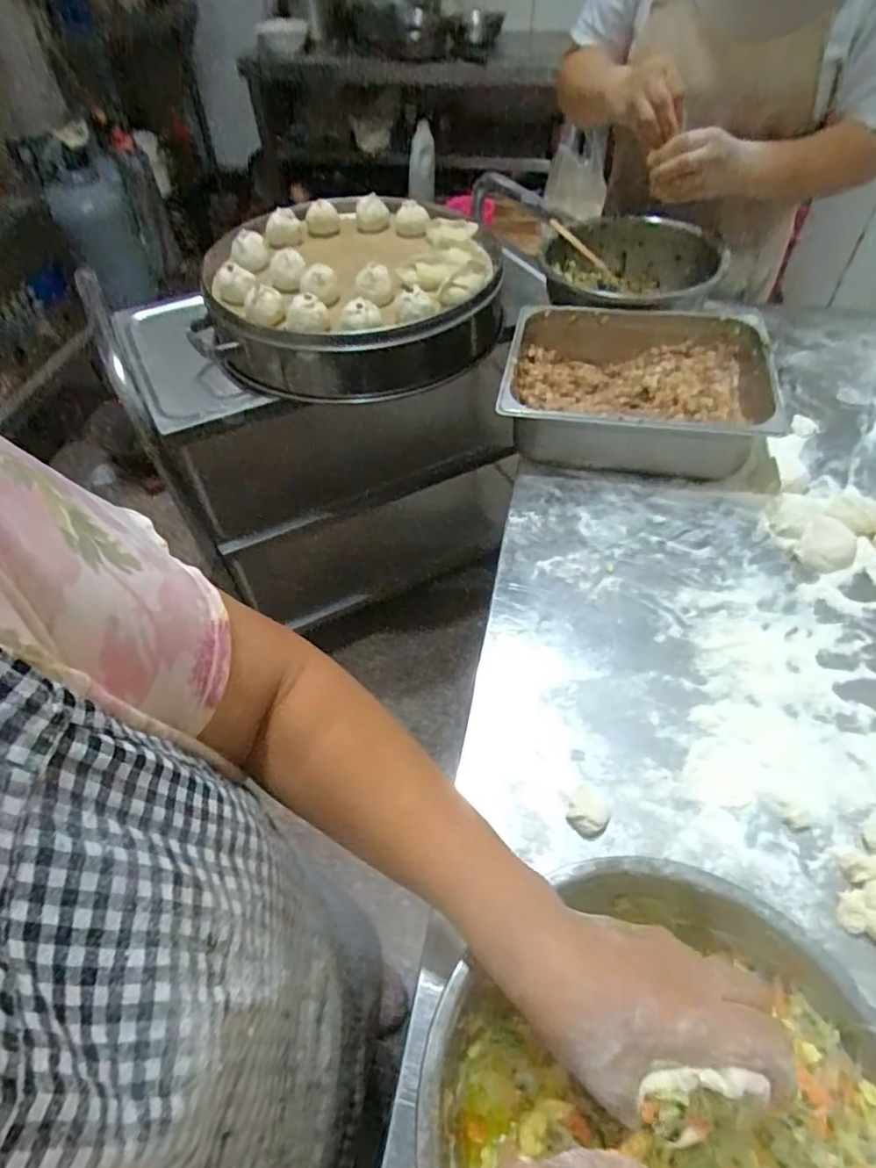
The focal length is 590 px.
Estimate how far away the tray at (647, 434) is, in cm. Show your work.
Edges: (495, 401), (784, 410)
Actual size ≈ 37.7 cm
Size in pixels = √((784 − 495)² + (410 − 401)²) = 289 px
Depth = focal length × actual size / size in pixels = 590 × 37.7 / 289 = 77.0 cm
